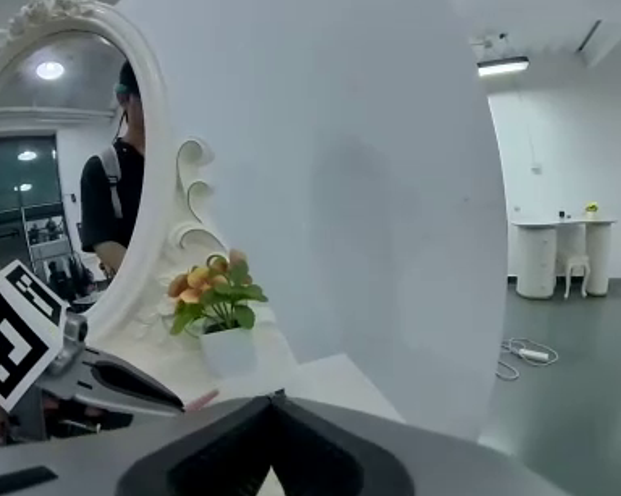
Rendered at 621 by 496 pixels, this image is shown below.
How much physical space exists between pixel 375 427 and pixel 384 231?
1.470ft

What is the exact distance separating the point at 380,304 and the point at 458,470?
1.534ft

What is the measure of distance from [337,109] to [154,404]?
0.581 meters

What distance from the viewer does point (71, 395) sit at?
0.101m

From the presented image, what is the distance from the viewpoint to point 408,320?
0.479m

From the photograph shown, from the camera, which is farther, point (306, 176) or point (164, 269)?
point (306, 176)

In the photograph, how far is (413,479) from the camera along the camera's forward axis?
0.146ft

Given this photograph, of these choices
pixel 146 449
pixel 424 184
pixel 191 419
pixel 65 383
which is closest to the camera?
pixel 146 449

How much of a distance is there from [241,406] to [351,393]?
1.003 ft

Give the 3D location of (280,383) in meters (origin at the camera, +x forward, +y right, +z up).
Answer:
(0.251, -0.031, -0.155)

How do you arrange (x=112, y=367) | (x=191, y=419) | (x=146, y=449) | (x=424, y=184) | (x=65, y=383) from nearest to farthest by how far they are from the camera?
(x=146, y=449)
(x=191, y=419)
(x=65, y=383)
(x=112, y=367)
(x=424, y=184)

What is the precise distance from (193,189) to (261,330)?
0.222m

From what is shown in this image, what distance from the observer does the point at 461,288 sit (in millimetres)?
441

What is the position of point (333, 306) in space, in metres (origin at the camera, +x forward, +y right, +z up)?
(0.528, 0.053, -0.126)

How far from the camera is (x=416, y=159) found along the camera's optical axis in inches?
17.85

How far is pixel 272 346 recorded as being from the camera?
28.9 cm

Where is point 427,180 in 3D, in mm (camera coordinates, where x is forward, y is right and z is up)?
(450, 222, 130)

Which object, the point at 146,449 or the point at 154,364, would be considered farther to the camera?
the point at 154,364

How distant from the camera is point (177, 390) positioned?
0.242 m

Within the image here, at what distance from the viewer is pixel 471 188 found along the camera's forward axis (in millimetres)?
419

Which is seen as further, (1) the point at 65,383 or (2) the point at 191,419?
(1) the point at 65,383

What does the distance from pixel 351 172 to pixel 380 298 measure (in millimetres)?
266

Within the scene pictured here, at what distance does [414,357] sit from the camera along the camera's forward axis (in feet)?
1.561
